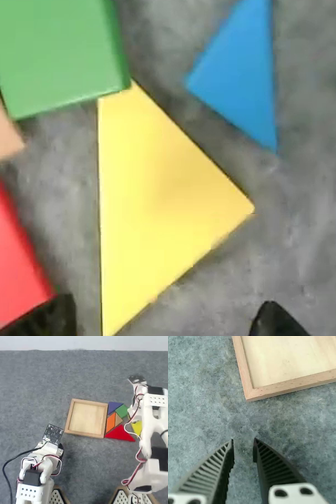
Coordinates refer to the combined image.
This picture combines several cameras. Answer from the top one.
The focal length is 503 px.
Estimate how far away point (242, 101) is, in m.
0.145
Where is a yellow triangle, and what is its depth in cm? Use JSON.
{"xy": [154, 203], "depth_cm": 16.0}
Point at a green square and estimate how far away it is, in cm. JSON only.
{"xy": [51, 38], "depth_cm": 13.6}
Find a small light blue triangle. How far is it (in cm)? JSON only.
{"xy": [243, 66], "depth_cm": 14.1}
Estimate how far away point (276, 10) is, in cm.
14.2
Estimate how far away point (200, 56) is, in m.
0.146
